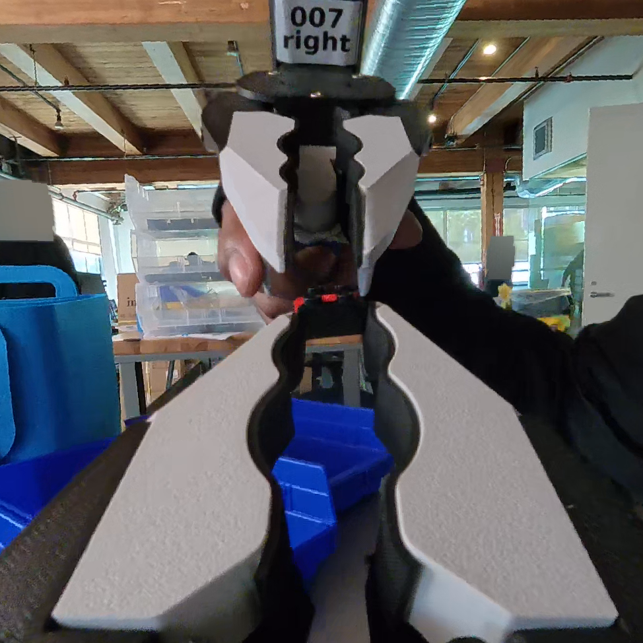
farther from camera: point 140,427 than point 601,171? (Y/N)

N.

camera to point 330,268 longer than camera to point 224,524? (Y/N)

Y.

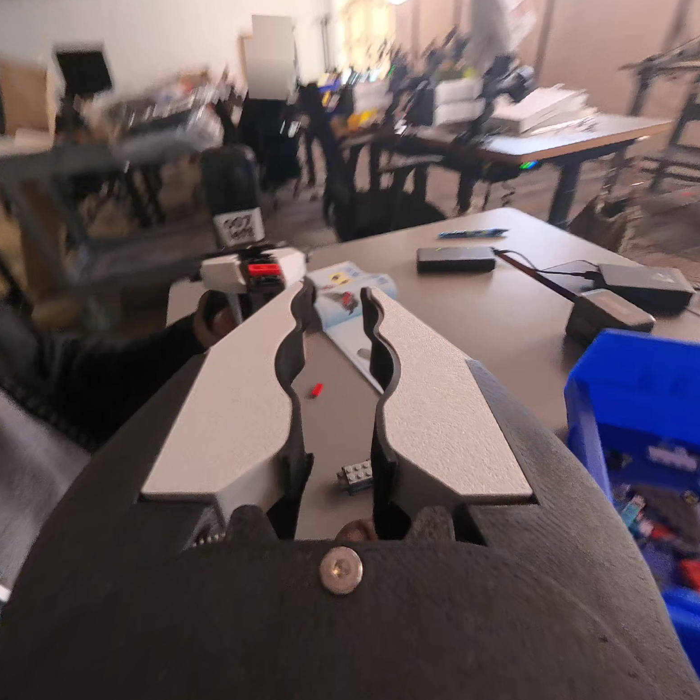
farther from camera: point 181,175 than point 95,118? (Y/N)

Y.

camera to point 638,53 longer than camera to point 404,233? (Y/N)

Y.

